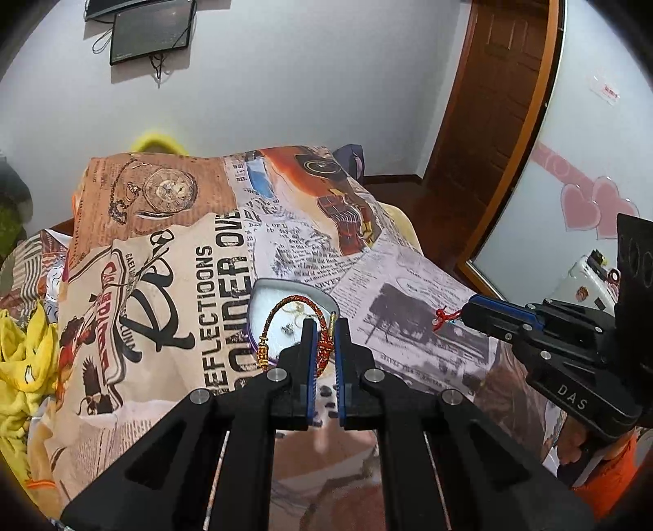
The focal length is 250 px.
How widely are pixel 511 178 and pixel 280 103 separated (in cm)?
124.5

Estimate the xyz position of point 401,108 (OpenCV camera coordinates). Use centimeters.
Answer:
(55.9, -115.3, 156.3)

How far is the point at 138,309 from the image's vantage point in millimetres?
222

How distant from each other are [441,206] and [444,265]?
79.9 cm

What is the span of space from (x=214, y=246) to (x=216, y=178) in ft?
1.202

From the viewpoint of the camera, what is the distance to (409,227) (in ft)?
1.916

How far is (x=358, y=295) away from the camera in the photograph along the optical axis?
32.0cm

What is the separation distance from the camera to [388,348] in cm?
26.4

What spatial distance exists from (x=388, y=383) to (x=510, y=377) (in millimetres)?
282

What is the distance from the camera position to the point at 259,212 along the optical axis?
46.1 cm

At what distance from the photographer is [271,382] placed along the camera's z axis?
76 millimetres

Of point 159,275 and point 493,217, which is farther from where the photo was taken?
point 493,217

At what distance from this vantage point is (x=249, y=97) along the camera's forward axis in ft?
3.496

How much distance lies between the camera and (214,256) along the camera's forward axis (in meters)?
0.314

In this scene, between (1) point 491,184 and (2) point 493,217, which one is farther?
(1) point 491,184

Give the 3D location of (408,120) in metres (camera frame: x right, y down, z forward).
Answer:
(0.637, -1.120, 1.666)

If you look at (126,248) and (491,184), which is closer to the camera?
(126,248)

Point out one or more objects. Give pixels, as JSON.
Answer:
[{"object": "red-and-gold braided cord bracelet", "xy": [286, 317]}]
